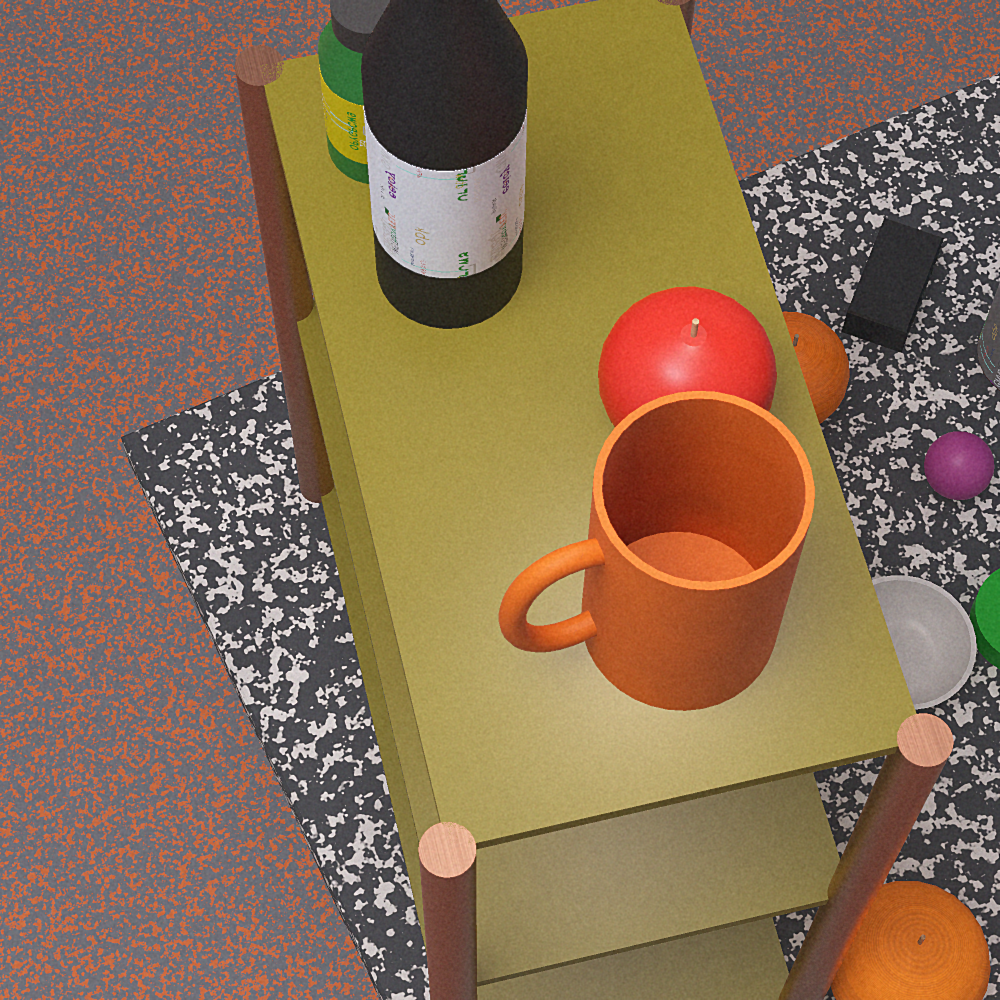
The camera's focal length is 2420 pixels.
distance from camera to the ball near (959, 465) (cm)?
137

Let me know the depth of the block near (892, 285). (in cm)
144

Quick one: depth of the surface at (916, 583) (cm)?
136

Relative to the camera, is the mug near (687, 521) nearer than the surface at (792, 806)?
Yes

